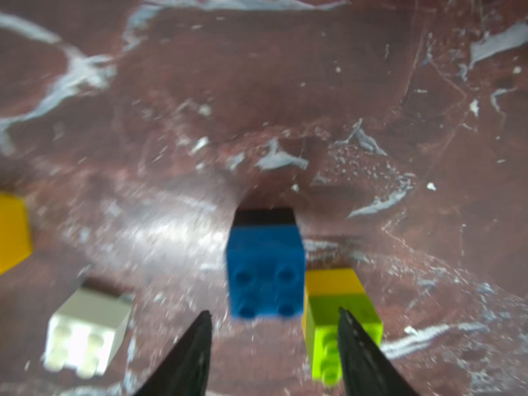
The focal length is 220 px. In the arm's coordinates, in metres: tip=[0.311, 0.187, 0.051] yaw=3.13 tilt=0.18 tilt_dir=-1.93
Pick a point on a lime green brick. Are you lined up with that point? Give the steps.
Lime green brick: at (322, 315)
Where the gripper would land: (275, 320)
Error right in the picture: about 0.024 m
Error up in the picture: about -0.008 m, ignoring height (the point only appears above the landing spot because of the viewpoint)
Picture right, in the arm's axes = (cos(yaw), sin(yaw)) = (cos(3.13), sin(3.13)) = (-1.000, 0.012)
Picture up, in the arm's axes = (-sin(yaw), cos(yaw)) = (-0.012, -1.000)
Move = error right * picture right + error up * picture up = 0.024 * (-1.000, 0.012) + (-0.008) * (-0.012, -1.000) = (-0.024, 0.008) m
Target = tip + move = (0.311, 0.187) + (-0.024, 0.008) = (0.287, 0.195) m
Distance to move = sqrt((-0.024)^2 + 0.008^2) = 0.025 m
Lined up (within 0.02 m)? 0.025 >= 0.02, so no
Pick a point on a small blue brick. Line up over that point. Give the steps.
Small blue brick: at (264, 249)
Where the gripper would land: (275, 320)
Error right in the picture: about -0.004 m
Error up in the picture: about 0.030 m
Picture right, in the arm's axes = (cos(yaw), sin(yaw)) = (cos(3.13), sin(3.13)) = (-1.000, 0.012)
Picture up, in the arm's axes = (-sin(yaw), cos(yaw)) = (-0.012, -1.000)
Move = error right * picture right + error up * picture up = -0.004 * (-1.000, 0.012) + 0.030 * (-0.012, -1.000) = (0.004, -0.030) m
Target = tip + move = (0.311, 0.187) + (0.004, -0.030) = (0.315, 0.157) m
Distance to move = sqrt(0.004^2 + (-0.030)^2) = 0.030 m
Lined up before the move (within 0.02 m)? 0.030 >= 0.02, so no
